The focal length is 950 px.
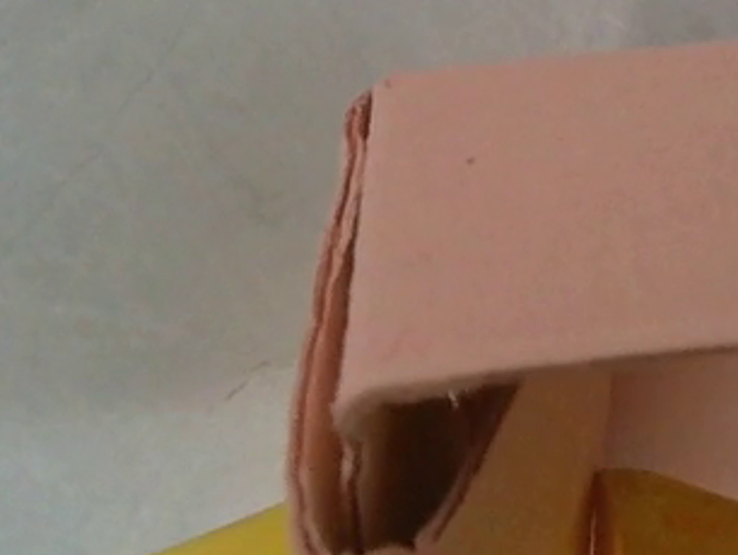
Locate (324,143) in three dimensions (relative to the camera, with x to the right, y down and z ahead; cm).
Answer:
(-0.6, -1.7, 12.3)

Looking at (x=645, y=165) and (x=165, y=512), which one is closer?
(x=645, y=165)

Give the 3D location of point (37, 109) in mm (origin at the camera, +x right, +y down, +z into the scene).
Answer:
(-40, -21, 120)

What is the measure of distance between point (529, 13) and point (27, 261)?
7.1 cm

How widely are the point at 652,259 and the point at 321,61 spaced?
0.08 meters

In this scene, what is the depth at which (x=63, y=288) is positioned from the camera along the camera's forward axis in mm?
124

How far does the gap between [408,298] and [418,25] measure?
7.5 cm

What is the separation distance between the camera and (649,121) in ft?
0.21

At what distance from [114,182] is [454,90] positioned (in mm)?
65

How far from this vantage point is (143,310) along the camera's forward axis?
12.5cm

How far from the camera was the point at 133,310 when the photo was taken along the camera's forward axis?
4.93 inches

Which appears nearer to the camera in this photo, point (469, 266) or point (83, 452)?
point (469, 266)

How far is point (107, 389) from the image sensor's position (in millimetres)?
127

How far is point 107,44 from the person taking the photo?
119 millimetres

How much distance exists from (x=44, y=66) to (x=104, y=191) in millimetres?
17

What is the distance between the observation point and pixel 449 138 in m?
0.07

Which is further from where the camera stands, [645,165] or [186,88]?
[186,88]

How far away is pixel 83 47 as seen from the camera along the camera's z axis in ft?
0.39

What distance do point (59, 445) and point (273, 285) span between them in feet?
0.11

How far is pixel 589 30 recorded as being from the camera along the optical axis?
0.405 feet

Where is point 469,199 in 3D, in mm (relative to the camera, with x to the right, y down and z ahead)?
(6, -5, 60)
